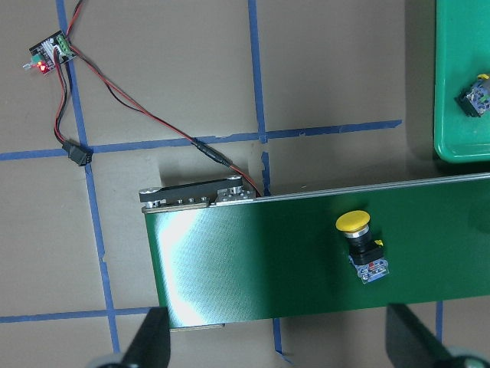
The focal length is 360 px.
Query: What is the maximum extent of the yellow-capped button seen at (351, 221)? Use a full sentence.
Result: The true length of the yellow-capped button seen at (351, 221), not its pixel size, is 35 millimetres.
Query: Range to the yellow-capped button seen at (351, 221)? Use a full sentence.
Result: The z-distance from the camera to the yellow-capped button seen at (351, 221) is 409 millimetres.
